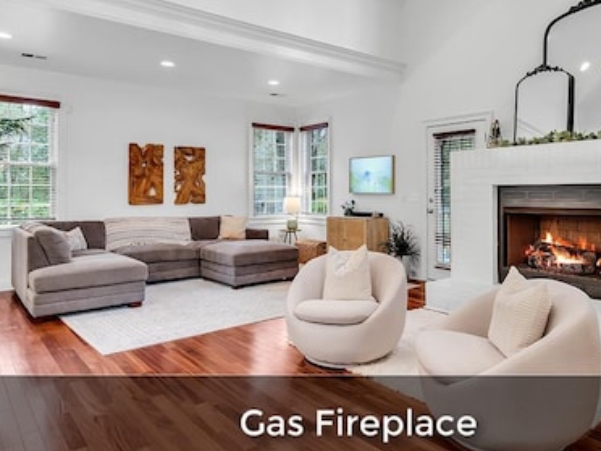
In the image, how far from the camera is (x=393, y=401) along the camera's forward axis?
112 inches

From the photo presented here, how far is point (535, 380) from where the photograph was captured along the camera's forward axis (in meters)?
2.00

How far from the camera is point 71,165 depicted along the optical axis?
22.7ft

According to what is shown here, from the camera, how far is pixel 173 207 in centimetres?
780

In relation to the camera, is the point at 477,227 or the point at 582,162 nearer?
the point at 582,162

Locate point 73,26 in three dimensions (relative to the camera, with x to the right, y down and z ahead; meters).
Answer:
(-2.07, -1.85, 4.67)

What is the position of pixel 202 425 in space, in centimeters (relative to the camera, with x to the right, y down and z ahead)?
(-48, 101, 272)

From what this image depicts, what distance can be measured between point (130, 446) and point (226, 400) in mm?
597

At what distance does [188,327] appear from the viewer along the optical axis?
15.0 feet

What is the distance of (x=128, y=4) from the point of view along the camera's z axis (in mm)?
4437

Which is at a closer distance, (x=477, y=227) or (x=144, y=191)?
(x=477, y=227)

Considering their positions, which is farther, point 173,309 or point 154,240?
point 154,240

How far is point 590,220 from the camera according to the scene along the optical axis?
4291 mm

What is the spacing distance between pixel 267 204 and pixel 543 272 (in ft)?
17.2

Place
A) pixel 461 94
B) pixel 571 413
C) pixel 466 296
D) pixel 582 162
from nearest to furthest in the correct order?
pixel 571 413
pixel 582 162
pixel 466 296
pixel 461 94

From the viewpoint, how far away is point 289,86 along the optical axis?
23.7ft

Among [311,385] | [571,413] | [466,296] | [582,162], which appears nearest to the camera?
[571,413]

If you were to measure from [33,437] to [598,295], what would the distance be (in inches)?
163

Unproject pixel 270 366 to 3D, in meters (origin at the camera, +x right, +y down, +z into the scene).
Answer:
(-0.18, 0.95, 3.52)

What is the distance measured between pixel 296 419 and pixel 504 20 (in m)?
4.77

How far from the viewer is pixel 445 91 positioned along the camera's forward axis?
5.99m

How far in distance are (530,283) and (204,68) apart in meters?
4.98

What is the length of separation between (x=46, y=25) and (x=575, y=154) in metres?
4.92
